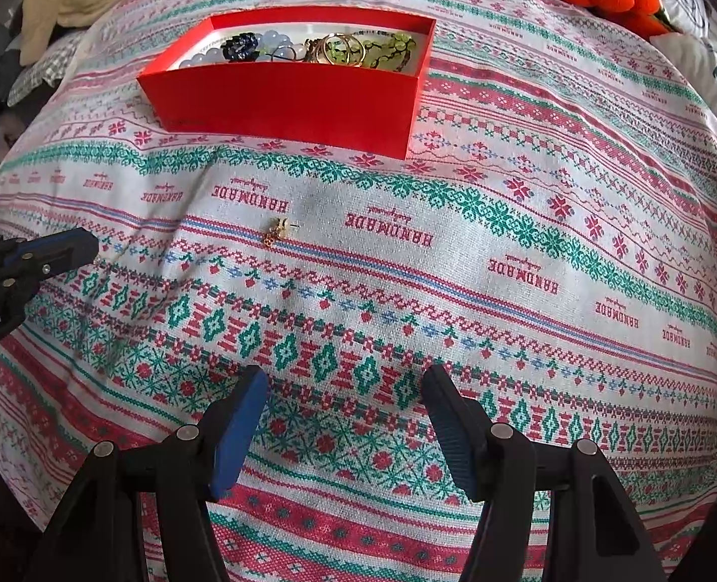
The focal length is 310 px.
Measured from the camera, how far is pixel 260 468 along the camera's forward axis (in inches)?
4.01

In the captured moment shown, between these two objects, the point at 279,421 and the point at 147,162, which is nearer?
the point at 279,421

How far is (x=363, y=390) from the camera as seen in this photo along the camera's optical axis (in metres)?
0.119

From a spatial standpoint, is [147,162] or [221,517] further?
[147,162]

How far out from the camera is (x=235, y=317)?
0.134 metres

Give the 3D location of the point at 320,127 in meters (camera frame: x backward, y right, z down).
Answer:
(-0.158, -0.021, -0.093)

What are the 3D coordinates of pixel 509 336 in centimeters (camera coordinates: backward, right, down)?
(-13.3, 7.1, 2.1)

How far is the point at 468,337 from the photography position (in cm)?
13.4

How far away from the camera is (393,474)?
102 mm

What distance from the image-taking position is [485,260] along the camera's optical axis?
14.1cm

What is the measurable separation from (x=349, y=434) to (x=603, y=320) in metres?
0.147

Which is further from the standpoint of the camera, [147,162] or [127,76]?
[127,76]

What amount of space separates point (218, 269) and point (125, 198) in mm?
104

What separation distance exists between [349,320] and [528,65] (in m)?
0.305

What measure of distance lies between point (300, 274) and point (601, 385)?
6.72 inches

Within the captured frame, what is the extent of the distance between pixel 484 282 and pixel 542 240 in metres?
0.046

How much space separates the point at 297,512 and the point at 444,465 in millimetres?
62

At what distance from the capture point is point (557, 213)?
145 mm

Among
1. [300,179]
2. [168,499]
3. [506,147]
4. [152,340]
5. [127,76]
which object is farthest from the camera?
[127,76]

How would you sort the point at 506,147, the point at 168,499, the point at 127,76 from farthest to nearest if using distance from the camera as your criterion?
the point at 127,76 > the point at 506,147 > the point at 168,499

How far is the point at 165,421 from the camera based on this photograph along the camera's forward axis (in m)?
0.110

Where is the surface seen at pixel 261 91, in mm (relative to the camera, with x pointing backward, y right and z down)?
(-138, -52, -109)

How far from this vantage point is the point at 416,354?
0.421ft
